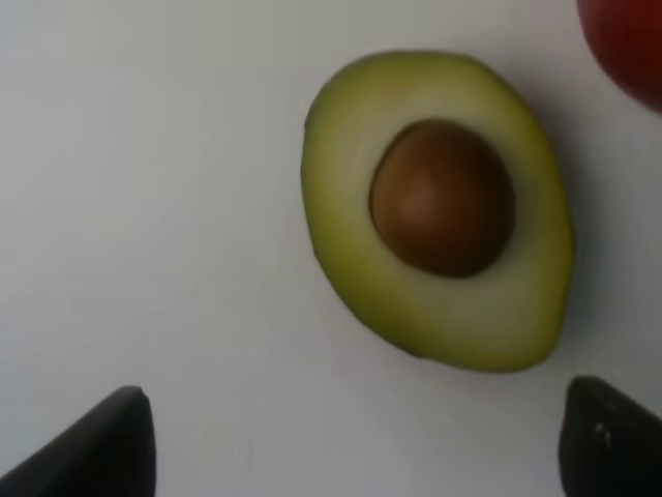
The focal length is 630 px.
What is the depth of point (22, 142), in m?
0.21
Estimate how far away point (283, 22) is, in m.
0.19
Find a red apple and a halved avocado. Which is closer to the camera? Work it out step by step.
Red apple: at (622, 28), depth ≈ 12.9 cm
Halved avocado: at (438, 212), depth ≈ 15.3 cm
Compare the depths: 12.9 < 15.3
Answer: red apple
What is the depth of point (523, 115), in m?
0.16
